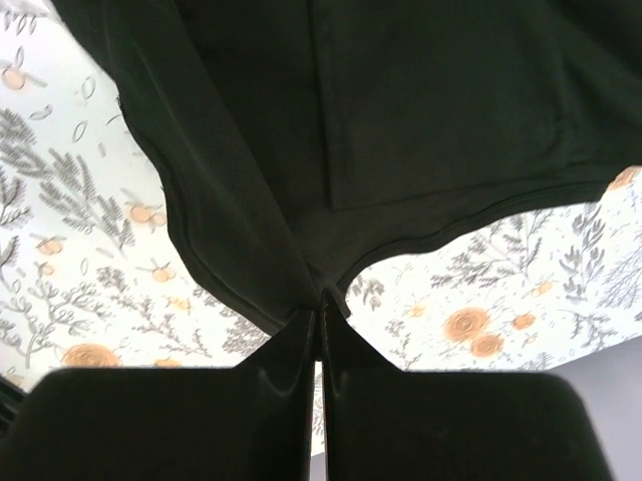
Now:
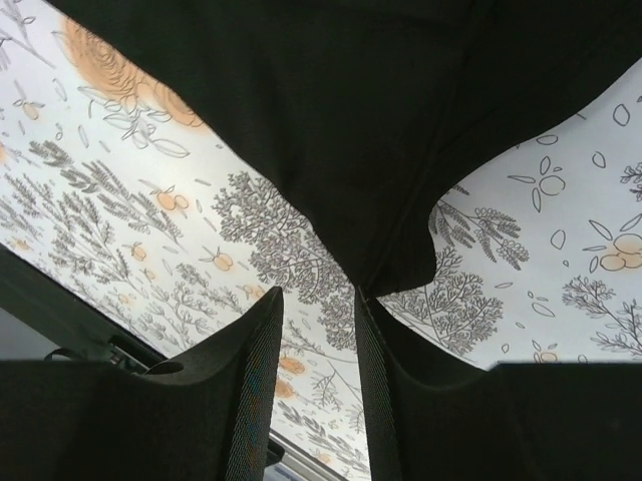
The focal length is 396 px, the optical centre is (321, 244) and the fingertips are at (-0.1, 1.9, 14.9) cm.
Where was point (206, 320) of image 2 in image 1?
[93, 322]
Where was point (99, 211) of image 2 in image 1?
[26, 196]
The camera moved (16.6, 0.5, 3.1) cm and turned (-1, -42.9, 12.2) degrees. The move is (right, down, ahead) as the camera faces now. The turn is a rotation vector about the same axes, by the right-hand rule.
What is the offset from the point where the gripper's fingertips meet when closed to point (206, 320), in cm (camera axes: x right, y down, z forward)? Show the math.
In image 1: (93, 322)
Lens distortion: small
With the camera's turn undone = (93, 322) rotated by (1, 42.9, -12.2) degrees = (429, 318)
Disparity in x = 429 - 206 = 223 px
Pixels from centre = 429 - 321 = 108 px
Depth = (focal length · move right - pixels from centre · move ahead) / disparity = (396 · 16.6 - 108 · 3.1) / 223 = (6573.6 - 334.8) / 223 = 6238.8 / 223 = 28.0 cm
Right of the camera = (x - centre x) · depth / focal length = (206 - 321) · 28.0 / 396 = -8.1 cm
Down from the camera = (y - centre y) · depth / focal length = (320 - 244) · 28.0 / 396 = 5.4 cm
Offset = (right, down, depth) - fingertips = (-8.1, 5.4, 28.0) - (-0.1, 1.9, 14.9) = (-8.0, 3.5, 13.1) cm
Between the fingers? no
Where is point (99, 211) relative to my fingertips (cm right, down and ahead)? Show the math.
In image 1: (26, 196)
Lens distortion: small
With the camera's turn undone = (26, 196) rotated by (1, 42.9, -12.2) degrees = (359, 221)
Disparity in x = 359 - 99 = 260 px
Pixels from centre = 359 - 321 = 38 px
Depth = (focal length · move right - pixels from centre · move ahead) / disparity = (396 · 16.6 - 38 · 3.1) / 260 = (6573.6 - 117.8) / 260 = 6455.8 / 260 = 24.8 cm
Right of the camera = (x - centre x) · depth / focal length = (99 - 321) · 24.8 / 396 = -13.9 cm
Down from the camera = (y - centre y) · depth / focal length = (211 - 244) · 24.8 / 396 = -2.1 cm
Offset = (right, down, depth) - fingertips = (-13.9, -2.1, 24.8) - (-0.1, 1.9, 14.9) = (-13.8, -4.0, 9.9) cm
Between the fingers? no
